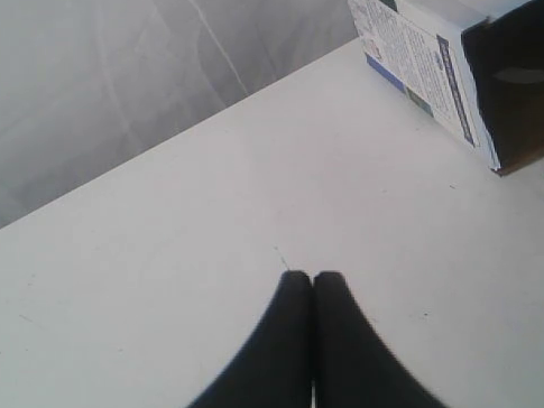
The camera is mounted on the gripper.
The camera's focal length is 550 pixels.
Input: which is nearer, the surface at (x=236, y=255) or the surface at (x=450, y=256)
Output: The closer one is the surface at (x=450, y=256).
Input: Am I right that the surface at (x=104, y=391) is closer to the camera than the surface at (x=258, y=204), or not? Yes or no?
Output: yes
Input: Say the depth of the surface at (x=45, y=400). Round it.
Output: Approximately 44 cm.
Input: If I'm looking through this camera, how far away is the surface at (x=269, y=275)? Round it.
Output: It's about 44 cm away.
Input: Depth estimate for the surface at (x=62, y=300), please. Round it.
Output: That's 51 cm.
Input: How far from the surface at (x=236, y=255) is the surface at (x=62, y=300)? Round it.
Output: 17 cm or so.
Input: How far does the surface at (x=258, y=204) sit from the surface at (x=45, y=400)? Round it.
Output: About 22 cm apart.
